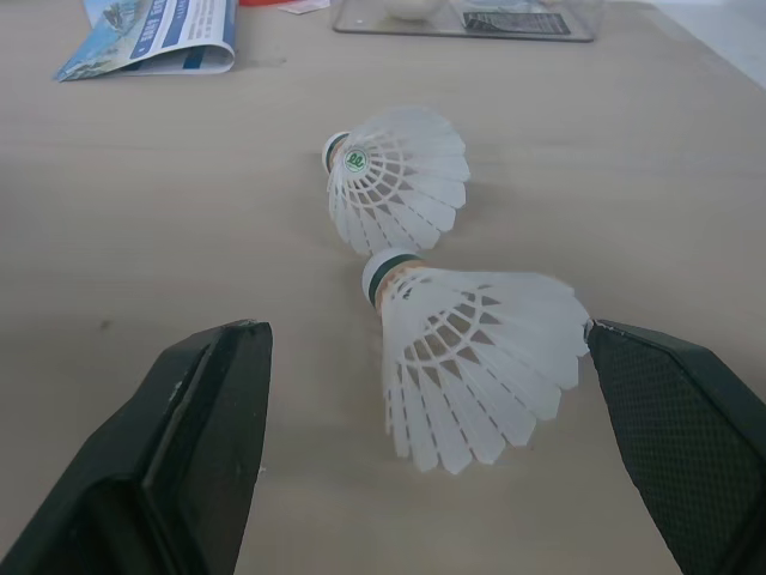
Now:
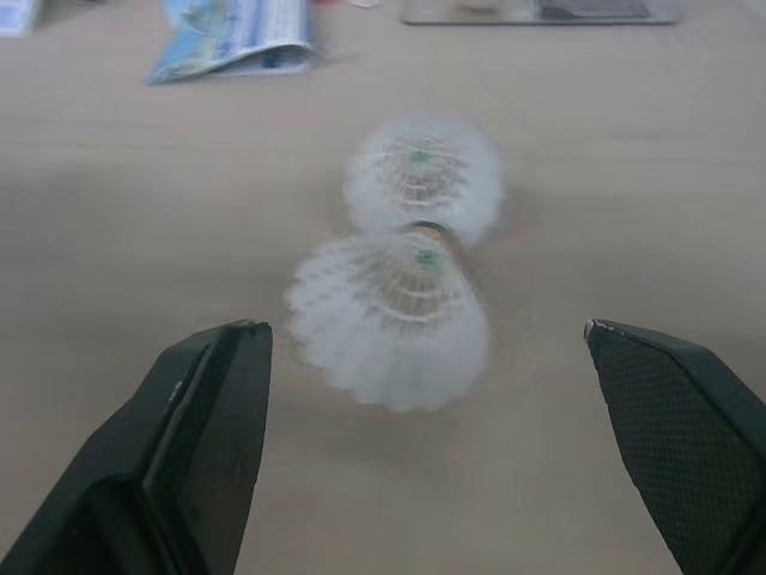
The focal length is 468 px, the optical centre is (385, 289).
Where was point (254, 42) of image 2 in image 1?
[176, 41]
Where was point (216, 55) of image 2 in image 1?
[136, 53]
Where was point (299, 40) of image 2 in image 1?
[223, 41]
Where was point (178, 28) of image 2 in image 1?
[99, 25]
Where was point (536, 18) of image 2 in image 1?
[465, 30]
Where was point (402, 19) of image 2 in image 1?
[333, 26]
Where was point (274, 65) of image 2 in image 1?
[196, 65]
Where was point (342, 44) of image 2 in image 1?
[270, 48]
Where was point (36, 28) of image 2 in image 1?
out of view
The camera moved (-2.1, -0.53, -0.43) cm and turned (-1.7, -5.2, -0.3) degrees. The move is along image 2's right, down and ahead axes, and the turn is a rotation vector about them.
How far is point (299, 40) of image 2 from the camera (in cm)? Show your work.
In image 1: (223, 41)
Lens distortion: small
With the camera's turn undone = (223, 41) rotated by (1.7, 5.2, 0.3) degrees = (268, 29)
Disparity in x = 268 - 299 = -31 px
Pixels from centre = 268 - 385 = -117 px
Depth = (focal length × move right - pixels from centre × move ahead) / disparity = (468 × (-2.1) - (-117) × (-0.43)) / (-31) = (-982.8 - 50.31) / (-31) = -1033.11 / (-31) = 33.3 cm
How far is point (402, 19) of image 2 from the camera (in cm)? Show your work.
In image 1: (333, 26)
Lens distortion: small
With the camera's turn undone = (333, 26) rotated by (1.7, 5.2, 0.3) degrees = (377, 9)
Disparity in x = 377 - 402 = -25 px
Pixels from centre = 377 - 385 = -8 px
Depth = (focal length × move right - pixels from centre × move ahead) / disparity = (468 × (-2.1) - (-8) × (-0.43)) / (-25) = (-982.8 - 3.44) / (-25) = -986.24 / (-25) = 39.4 cm
